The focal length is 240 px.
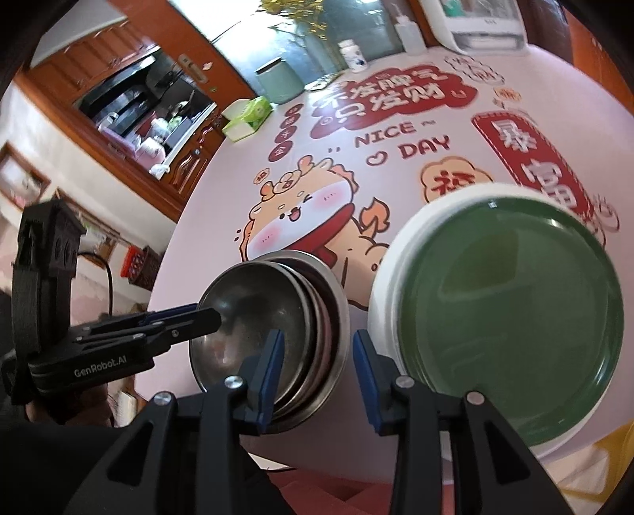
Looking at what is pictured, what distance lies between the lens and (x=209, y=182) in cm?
53.9

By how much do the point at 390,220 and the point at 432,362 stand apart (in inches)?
5.77

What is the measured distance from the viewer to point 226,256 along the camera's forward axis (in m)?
0.342

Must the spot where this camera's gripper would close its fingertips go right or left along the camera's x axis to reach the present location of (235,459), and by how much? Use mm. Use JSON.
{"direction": "left", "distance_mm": 22}

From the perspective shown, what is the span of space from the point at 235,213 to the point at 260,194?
57 millimetres

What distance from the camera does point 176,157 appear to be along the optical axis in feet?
4.089

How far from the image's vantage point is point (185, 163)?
1.324 meters

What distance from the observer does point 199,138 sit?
1.430 metres

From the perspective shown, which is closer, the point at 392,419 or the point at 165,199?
the point at 392,419

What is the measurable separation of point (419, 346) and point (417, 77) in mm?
524

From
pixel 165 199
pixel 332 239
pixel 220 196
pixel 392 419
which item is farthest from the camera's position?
pixel 165 199

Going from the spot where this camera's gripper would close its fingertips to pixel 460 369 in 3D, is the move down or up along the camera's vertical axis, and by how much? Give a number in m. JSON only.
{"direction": "down", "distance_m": 0.027}

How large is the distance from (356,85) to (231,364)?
0.594 metres

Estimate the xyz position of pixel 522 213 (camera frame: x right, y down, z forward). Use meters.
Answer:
(0.155, -0.045, 0.131)

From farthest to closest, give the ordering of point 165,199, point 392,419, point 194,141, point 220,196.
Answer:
point 194,141 > point 165,199 > point 220,196 > point 392,419

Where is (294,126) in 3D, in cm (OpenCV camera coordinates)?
(-5.2, -31.7, 45.4)

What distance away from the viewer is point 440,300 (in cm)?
15.1

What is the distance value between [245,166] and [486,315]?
0.501 meters

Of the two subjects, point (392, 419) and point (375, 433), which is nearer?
point (392, 419)

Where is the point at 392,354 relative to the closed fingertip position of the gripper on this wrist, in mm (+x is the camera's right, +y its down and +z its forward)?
(49, 19, 24)

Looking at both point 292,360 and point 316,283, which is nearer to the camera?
point 292,360

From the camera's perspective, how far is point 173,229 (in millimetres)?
1300

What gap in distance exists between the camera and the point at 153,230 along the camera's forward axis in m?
1.296

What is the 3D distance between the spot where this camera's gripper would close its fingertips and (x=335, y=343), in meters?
0.021

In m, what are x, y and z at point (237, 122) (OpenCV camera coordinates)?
(-0.214, -0.402, 0.530)

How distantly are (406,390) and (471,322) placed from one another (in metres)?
0.100

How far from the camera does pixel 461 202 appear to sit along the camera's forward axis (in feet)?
0.587
